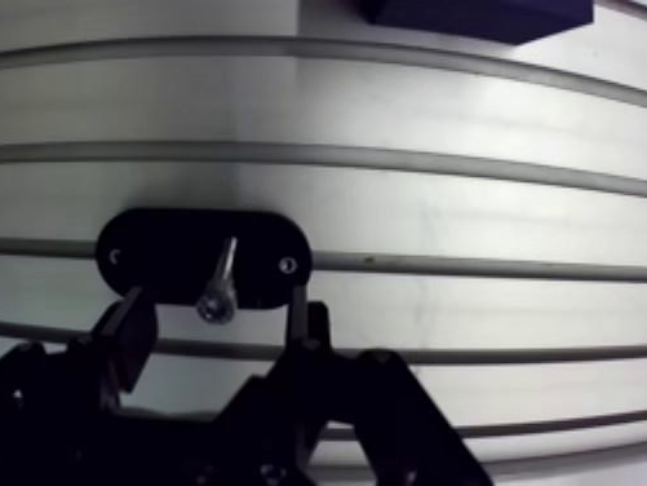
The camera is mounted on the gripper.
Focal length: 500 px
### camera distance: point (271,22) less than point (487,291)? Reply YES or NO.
YES.

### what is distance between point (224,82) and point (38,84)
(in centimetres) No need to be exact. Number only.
10

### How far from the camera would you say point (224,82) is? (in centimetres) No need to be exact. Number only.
21

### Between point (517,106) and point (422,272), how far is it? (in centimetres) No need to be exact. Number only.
10

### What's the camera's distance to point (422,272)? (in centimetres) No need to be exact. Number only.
24

